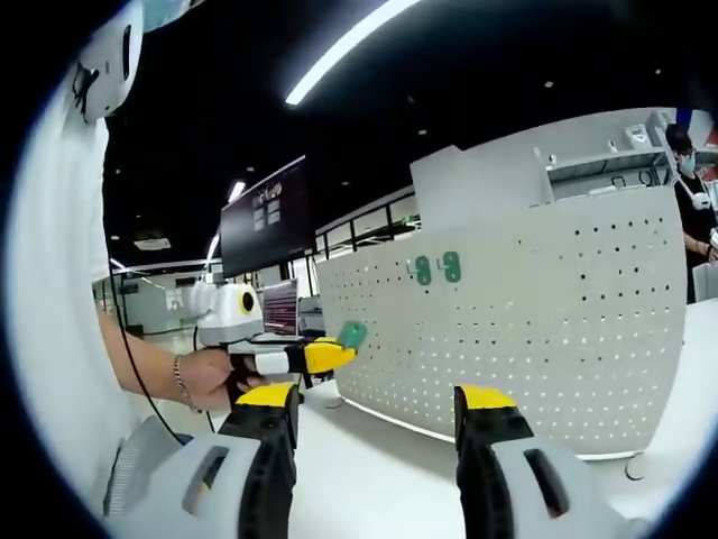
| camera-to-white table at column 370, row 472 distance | 12 inches |
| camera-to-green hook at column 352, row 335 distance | 9 inches |
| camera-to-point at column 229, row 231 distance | 37 inches |
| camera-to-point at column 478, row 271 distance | 12 inches |
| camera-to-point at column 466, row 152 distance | 100 inches |
